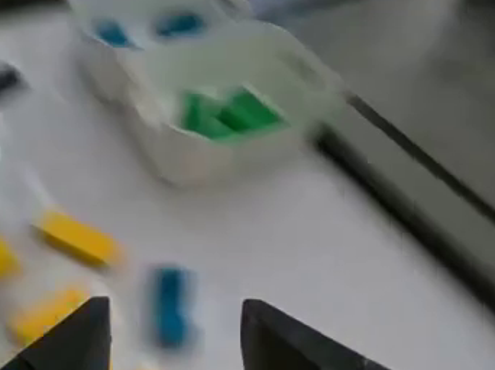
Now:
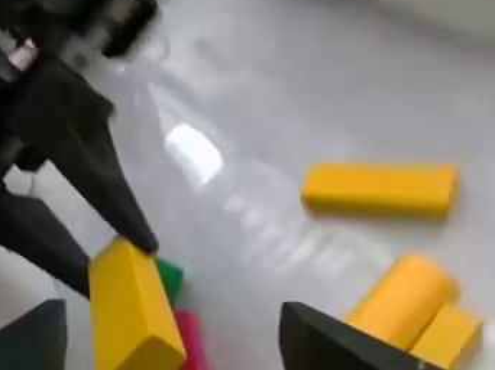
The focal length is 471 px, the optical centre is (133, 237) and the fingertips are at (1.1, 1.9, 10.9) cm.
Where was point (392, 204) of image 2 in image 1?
[81, 251]
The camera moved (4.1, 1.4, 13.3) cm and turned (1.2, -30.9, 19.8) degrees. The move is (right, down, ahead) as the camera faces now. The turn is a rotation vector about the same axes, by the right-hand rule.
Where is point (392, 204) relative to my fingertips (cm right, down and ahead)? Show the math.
Match in image 1: (81, 251)
Lens distortion: small, but the point shifts too little to triangulate reliably
Depth ~ 24.8 cm
Right of the camera ~ 13.8 cm
Down from the camera ~ -1.7 cm
From the fingertips = (right, down, depth) - fingertips = (13.8, -1.7, 24.8) - (1.1, 1.9, 10.9) = (12.7, -3.6, 13.9) cm
Would the fingertips close on that exact spot? no
